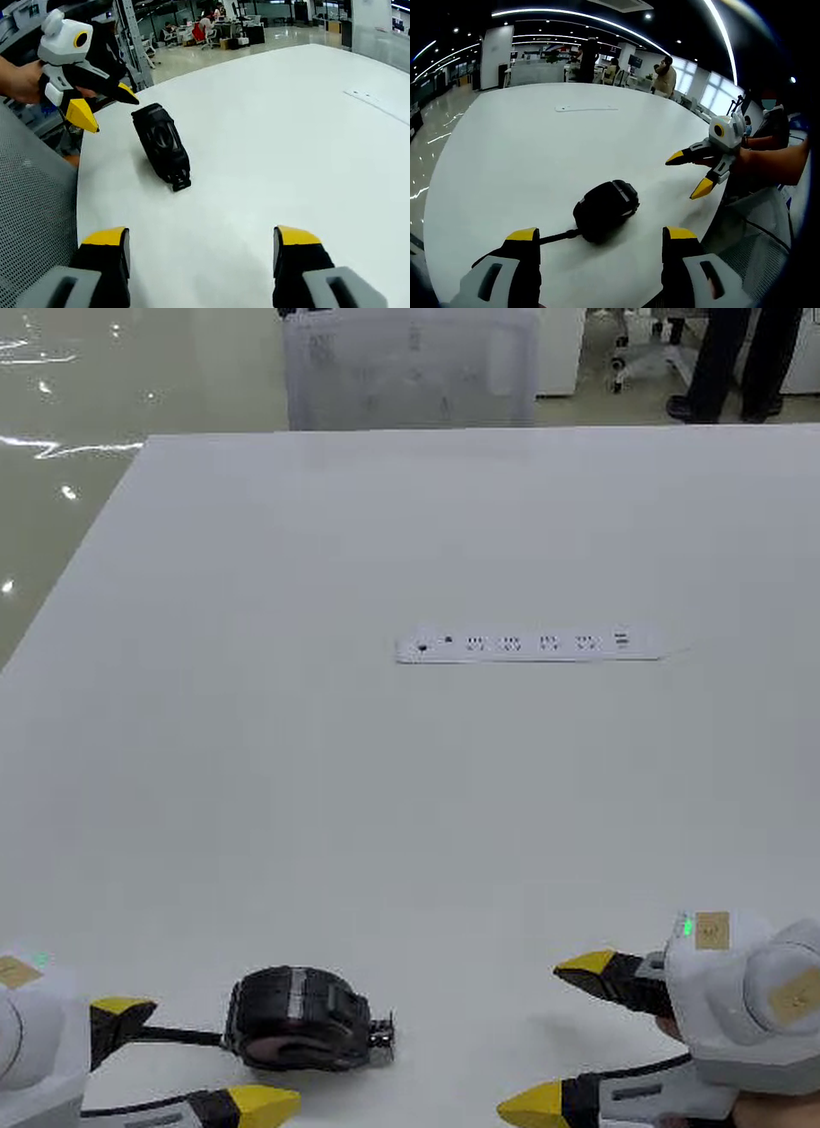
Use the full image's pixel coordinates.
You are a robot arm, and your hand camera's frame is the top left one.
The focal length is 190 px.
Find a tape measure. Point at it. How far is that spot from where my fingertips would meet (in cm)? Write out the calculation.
Where the fingertips would meet: at (208, 227), depth ≈ 12.5 cm
Tape measure: at (163, 143), depth ≈ 21.1 cm
Forward = object depth − fingertip depth = 21.1 − 12.5 = 8.6 cm
Right of the fingertips ≈ -4.8 cm
Down from the fingertips ≈ -5.7 cm
Total distance = √(forward² + right² + down²) = √(8.6² + (-4.8)² + (-5.7)²) = 11.4 cm
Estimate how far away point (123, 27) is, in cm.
114.1
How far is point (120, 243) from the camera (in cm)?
8.3
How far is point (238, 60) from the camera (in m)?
0.648
